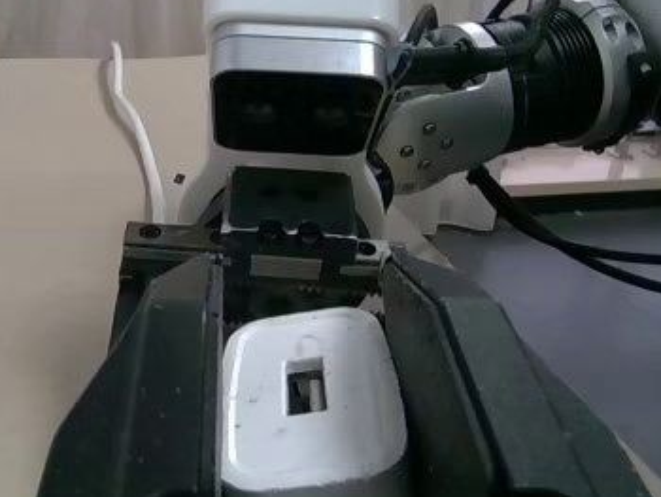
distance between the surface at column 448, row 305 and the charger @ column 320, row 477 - 1in.
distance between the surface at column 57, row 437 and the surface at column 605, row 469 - 2in.
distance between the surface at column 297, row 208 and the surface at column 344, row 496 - 5in.
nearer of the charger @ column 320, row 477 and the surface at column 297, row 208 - The charger @ column 320, row 477.
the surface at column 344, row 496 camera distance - 3in.
